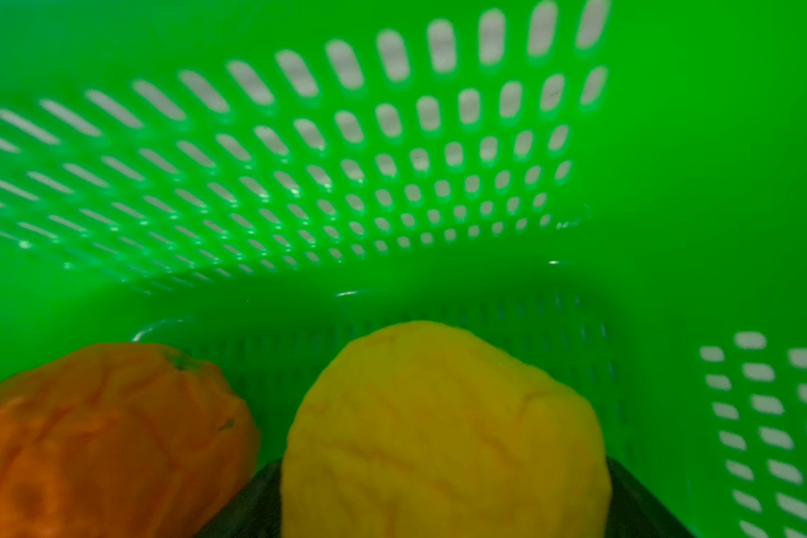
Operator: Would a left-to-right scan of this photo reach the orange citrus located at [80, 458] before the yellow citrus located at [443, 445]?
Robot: yes
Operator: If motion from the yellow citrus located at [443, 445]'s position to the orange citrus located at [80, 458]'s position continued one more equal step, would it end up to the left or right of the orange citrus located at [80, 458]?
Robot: left
